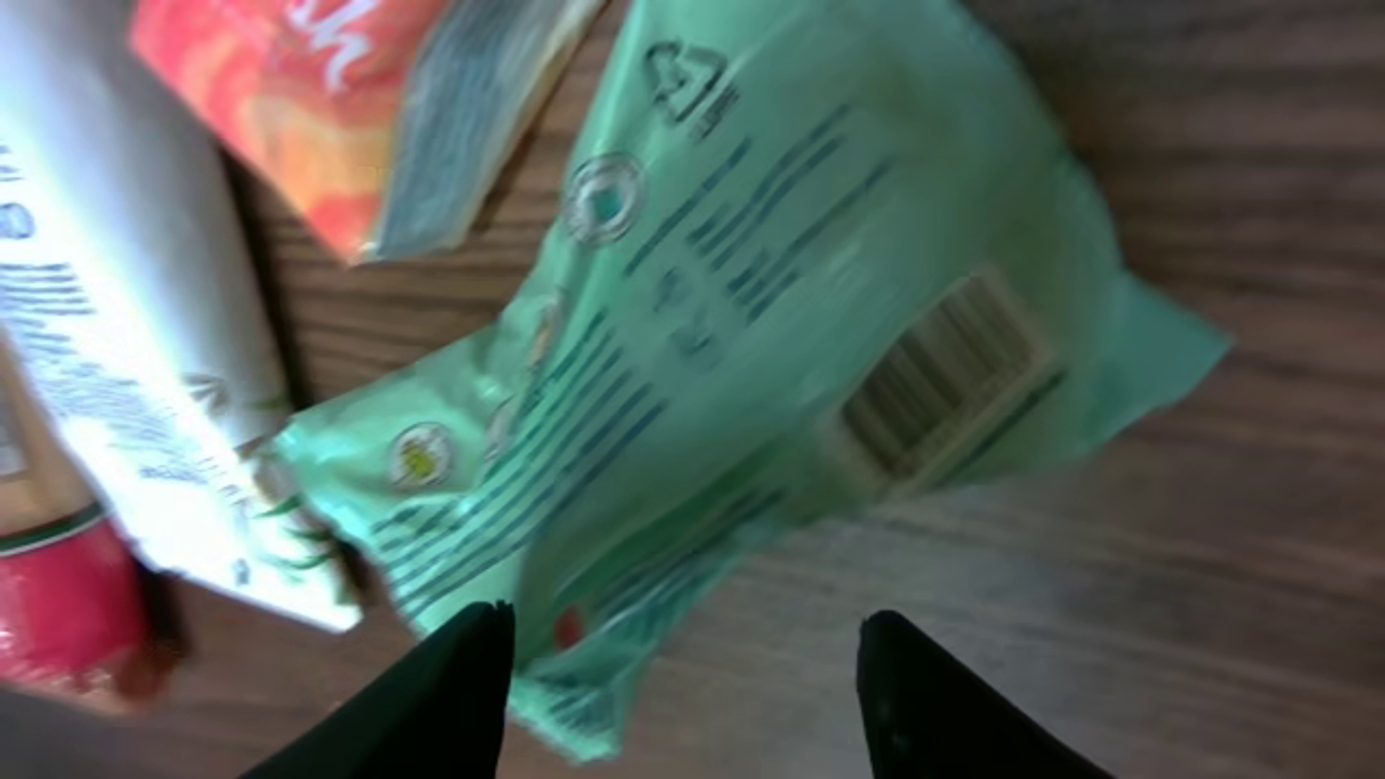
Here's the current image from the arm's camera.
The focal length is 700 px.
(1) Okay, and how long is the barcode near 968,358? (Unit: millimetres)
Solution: 24 mm
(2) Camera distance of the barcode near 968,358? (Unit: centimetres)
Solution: 8.1 cm
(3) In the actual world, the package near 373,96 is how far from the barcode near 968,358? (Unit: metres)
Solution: 0.082 m
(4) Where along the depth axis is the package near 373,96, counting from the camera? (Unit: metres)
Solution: 0.091 m
